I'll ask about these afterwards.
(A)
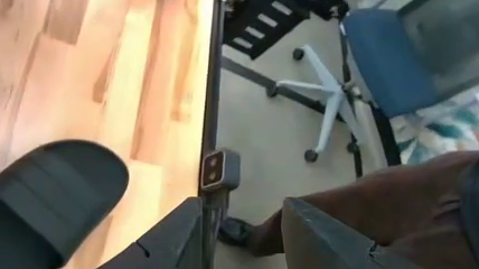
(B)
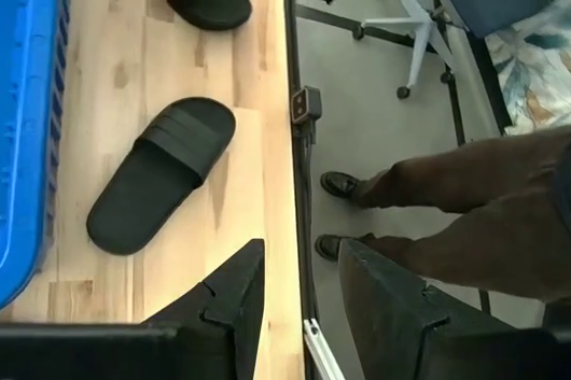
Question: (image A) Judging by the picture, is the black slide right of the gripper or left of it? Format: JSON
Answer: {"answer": "left"}

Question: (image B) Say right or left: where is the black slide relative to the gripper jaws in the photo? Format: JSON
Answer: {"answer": "left"}

